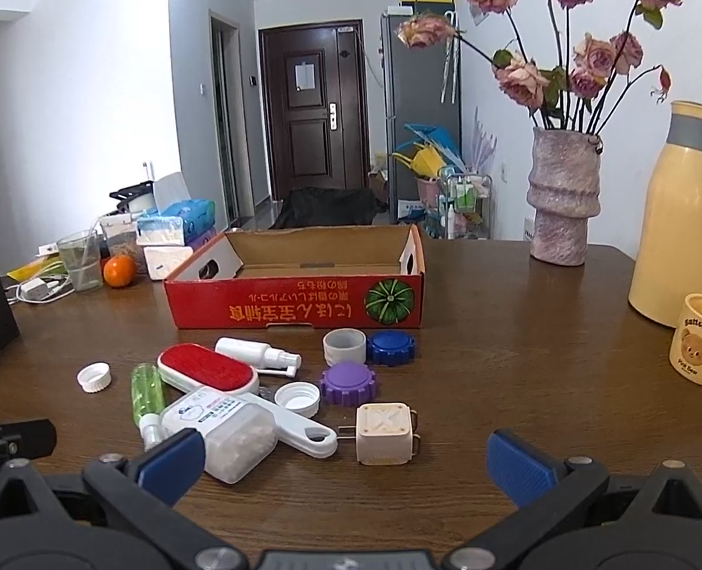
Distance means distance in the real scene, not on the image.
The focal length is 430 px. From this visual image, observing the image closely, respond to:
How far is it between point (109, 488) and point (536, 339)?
0.495 meters

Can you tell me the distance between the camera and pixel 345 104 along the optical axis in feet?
15.199

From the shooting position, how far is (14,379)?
0.445 m

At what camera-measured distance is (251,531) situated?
259 mm

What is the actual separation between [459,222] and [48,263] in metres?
1.913

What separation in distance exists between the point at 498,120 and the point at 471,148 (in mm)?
642

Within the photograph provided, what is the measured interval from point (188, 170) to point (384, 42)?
5.675 ft

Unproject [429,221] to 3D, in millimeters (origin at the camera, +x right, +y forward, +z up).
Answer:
(505, 2761, 413)

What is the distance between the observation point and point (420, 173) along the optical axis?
113.24 inches

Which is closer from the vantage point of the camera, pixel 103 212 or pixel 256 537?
pixel 256 537

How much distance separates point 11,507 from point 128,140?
129.05 inches

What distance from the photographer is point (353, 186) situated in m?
4.998

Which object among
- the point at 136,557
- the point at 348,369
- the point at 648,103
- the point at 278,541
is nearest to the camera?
the point at 136,557

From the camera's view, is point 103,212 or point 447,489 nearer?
point 447,489

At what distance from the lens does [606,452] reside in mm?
301

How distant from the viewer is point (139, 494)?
6.7 centimetres

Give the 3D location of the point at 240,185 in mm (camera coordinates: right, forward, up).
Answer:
(-1086, 4134, 997)

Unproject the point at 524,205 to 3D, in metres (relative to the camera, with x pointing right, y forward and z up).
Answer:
(0.730, 1.710, 0.347)

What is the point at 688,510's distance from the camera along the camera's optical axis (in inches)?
2.27

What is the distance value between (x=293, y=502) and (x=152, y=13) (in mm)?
3241

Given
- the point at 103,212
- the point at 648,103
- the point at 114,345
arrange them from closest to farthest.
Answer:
the point at 114,345
the point at 648,103
the point at 103,212

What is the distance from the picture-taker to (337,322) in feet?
1.725

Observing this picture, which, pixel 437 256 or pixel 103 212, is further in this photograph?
pixel 103 212
